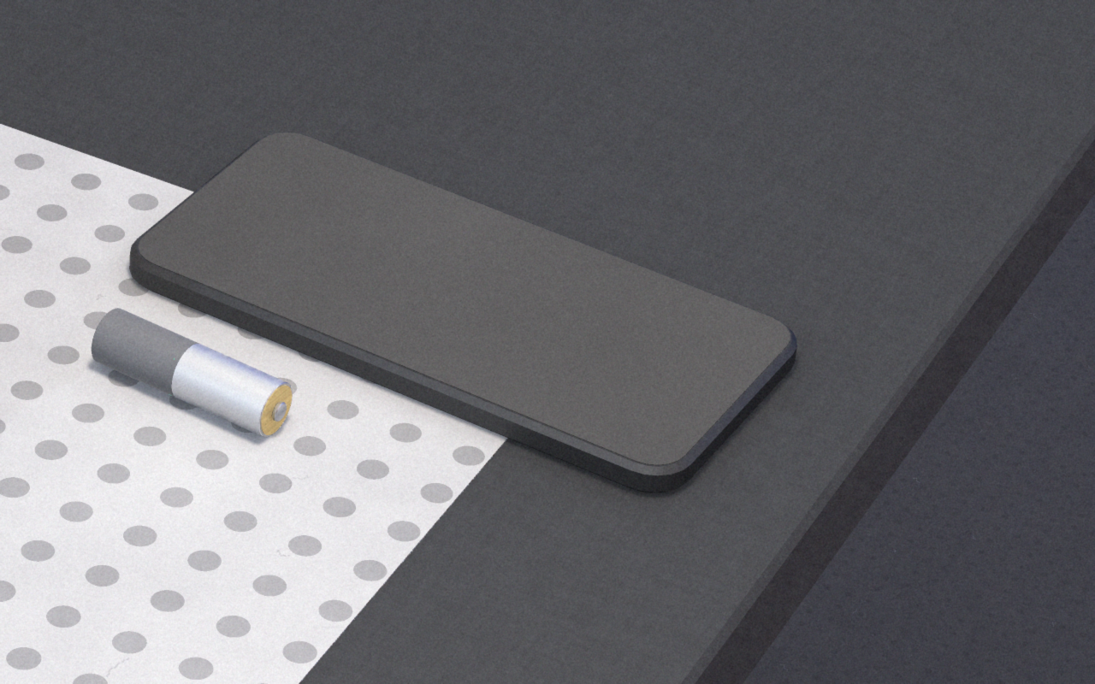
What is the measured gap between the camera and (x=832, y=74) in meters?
1.156

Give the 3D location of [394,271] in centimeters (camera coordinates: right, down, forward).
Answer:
(-3.8, -1.8, 104.4)

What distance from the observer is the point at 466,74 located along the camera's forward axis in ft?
3.736

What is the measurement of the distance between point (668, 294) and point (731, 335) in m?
0.022

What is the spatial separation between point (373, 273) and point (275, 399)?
0.064 m

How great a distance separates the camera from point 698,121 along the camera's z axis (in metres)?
1.130

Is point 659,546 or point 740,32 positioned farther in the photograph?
point 740,32

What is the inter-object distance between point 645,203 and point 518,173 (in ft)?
0.115

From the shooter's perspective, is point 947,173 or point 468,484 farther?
point 947,173

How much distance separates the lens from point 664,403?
3.311ft

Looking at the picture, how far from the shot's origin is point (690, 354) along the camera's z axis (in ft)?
3.368

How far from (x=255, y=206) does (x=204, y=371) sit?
0.079 m

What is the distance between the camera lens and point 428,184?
1.077 metres

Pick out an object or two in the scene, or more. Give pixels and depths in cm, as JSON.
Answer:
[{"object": "phone", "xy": [468, 309], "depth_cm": 103.3}]

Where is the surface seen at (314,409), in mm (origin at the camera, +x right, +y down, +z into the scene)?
(-57, 17, 1008)

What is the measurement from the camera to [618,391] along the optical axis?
1011 mm

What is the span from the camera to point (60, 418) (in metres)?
0.996

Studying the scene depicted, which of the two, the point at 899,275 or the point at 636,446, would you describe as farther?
the point at 899,275
